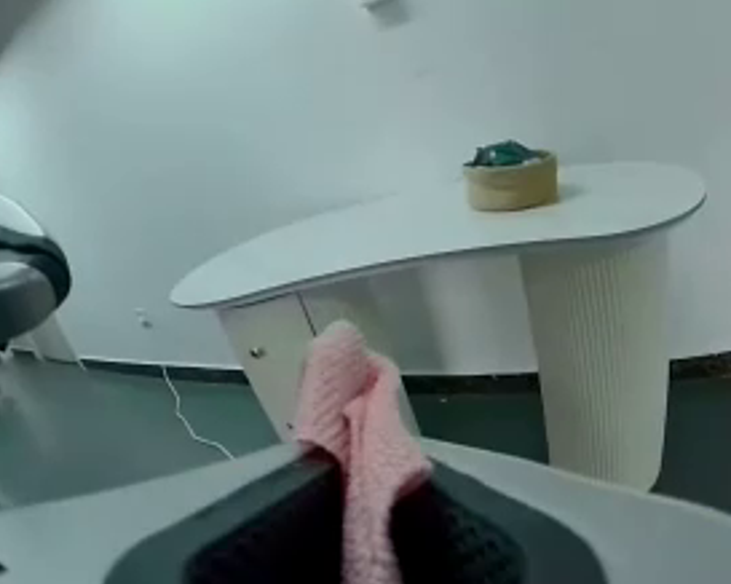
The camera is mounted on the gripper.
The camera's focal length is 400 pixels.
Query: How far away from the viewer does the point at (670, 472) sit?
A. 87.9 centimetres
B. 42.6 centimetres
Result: A
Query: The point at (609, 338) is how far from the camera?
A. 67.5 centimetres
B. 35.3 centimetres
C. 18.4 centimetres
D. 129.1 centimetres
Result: A
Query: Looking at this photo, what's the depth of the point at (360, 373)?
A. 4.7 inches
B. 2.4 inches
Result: A
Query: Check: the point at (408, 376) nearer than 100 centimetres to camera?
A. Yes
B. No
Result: B
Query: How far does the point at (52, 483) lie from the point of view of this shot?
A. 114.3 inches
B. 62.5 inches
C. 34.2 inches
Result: B
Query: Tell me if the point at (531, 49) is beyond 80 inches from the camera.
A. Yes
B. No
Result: B
